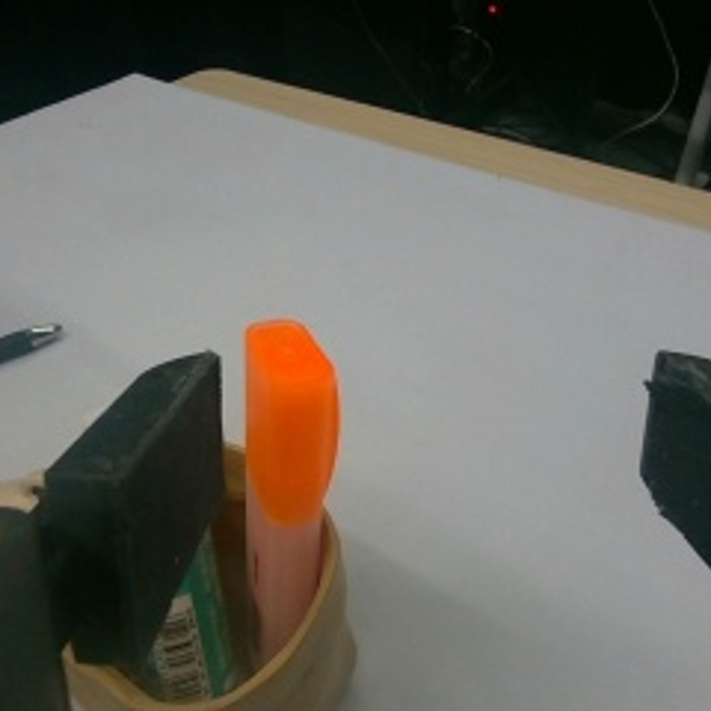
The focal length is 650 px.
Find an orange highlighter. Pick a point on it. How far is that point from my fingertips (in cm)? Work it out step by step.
Where the fingertips would meet: at (425, 392), depth ≈ 11.2 cm
Orange highlighter: at (291, 377), depth ≈ 12.6 cm
Forward = object depth - fingertip depth = 12.6 - 11.2 = 1.4 cm
Right of the fingertips ≈ -2.5 cm
Down from the fingertips ≈ -0.2 cm
Straight-line distance = √(forward² + right² + down²) = √(1.4² + (-2.5)² + (-0.2)²) = 2.9 cm
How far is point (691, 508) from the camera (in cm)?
8.6
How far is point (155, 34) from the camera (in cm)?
135.9
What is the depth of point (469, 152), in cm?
50.2
